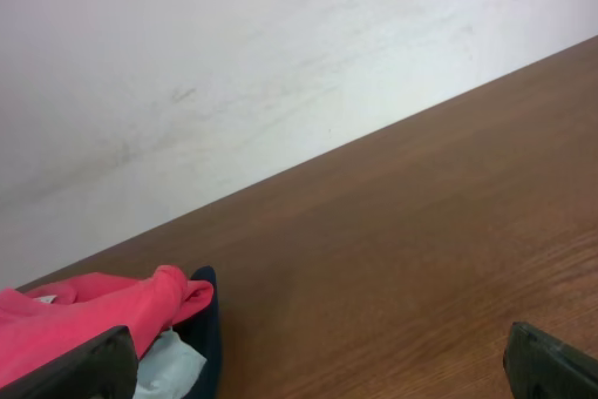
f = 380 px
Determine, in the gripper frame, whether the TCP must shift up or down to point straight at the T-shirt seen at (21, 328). In the gripper's frame, the vertical direction toward the T-shirt seen at (21, 328) is down.
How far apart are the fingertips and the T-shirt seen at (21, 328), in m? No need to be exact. The gap between the jaw tips and the T-shirt seen at (21, 328) is about 0.28 m.
